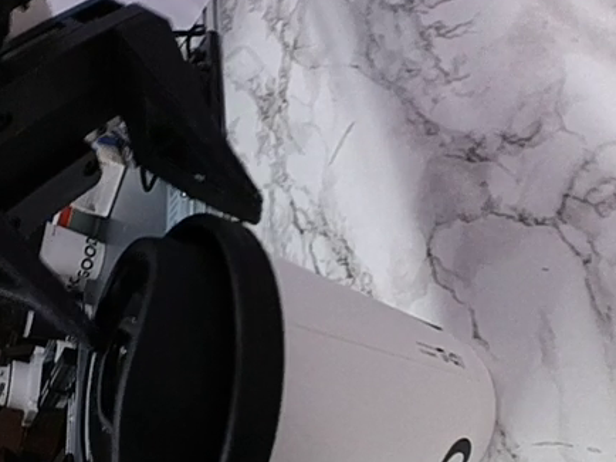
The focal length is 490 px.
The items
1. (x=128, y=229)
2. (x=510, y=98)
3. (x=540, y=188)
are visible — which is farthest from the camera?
(x=128, y=229)

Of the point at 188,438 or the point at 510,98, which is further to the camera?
the point at 510,98

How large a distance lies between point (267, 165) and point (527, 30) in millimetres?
206

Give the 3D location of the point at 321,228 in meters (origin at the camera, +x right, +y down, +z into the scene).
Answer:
(0.007, -0.002, 0.272)

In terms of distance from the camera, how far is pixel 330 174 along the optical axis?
0.280 metres

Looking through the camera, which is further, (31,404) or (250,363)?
(31,404)

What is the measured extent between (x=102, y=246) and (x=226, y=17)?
400 millimetres

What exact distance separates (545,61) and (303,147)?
0.555 ft

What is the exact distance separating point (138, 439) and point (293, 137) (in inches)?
10.38

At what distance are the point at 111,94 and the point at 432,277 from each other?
0.149 meters

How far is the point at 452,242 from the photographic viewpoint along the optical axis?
0.196 metres

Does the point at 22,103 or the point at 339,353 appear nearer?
the point at 339,353

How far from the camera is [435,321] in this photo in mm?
190

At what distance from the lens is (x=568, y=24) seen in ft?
0.564

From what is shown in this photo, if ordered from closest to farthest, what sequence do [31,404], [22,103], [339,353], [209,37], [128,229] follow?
1. [339,353]
2. [22,103]
3. [209,37]
4. [128,229]
5. [31,404]

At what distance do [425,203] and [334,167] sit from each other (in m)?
0.078

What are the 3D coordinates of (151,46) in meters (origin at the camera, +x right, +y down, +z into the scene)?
(-0.051, -0.063, 0.151)

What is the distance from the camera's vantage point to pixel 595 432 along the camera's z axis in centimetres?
12.4

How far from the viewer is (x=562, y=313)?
147 mm

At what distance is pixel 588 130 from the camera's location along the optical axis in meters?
0.156

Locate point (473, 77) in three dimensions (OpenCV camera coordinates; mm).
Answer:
(76, -71, 210)

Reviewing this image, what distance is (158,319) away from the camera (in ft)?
0.309

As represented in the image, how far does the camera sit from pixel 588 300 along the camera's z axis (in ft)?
0.461
